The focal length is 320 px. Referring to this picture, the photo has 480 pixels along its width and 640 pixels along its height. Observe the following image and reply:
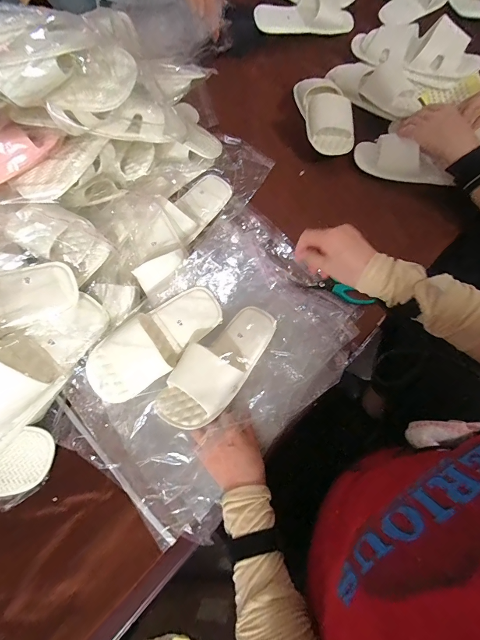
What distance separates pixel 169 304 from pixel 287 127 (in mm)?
515

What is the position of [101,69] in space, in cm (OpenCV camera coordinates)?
(-17.7, -32.1, 40.4)

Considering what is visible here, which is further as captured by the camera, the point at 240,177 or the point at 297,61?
the point at 297,61

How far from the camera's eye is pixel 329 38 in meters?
0.82

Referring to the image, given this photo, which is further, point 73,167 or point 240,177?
point 240,177

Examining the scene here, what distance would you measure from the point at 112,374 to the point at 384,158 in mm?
661

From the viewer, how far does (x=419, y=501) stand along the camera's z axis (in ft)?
0.82

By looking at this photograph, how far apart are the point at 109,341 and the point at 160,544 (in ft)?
0.94

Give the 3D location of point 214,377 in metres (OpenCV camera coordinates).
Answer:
(-0.037, 0.085, 0.468)

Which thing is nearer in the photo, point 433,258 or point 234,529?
point 234,529

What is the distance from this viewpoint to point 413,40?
29.19 inches

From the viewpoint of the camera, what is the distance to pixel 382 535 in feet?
0.80

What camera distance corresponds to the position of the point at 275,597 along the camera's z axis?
0.33 m

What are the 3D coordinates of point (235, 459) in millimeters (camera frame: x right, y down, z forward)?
(-6, 185, 418)

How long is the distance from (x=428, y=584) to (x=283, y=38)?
110.5cm

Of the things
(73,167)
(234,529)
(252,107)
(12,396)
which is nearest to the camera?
(234,529)

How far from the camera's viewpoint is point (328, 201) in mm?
681

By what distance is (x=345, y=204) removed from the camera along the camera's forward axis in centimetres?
66.8

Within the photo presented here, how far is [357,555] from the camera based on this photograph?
241 mm

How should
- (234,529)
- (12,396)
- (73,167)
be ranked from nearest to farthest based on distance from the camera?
(234,529), (12,396), (73,167)

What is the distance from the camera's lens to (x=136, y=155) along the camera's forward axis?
1.926 ft

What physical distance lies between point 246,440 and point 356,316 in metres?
0.29

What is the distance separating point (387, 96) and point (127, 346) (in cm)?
74.4
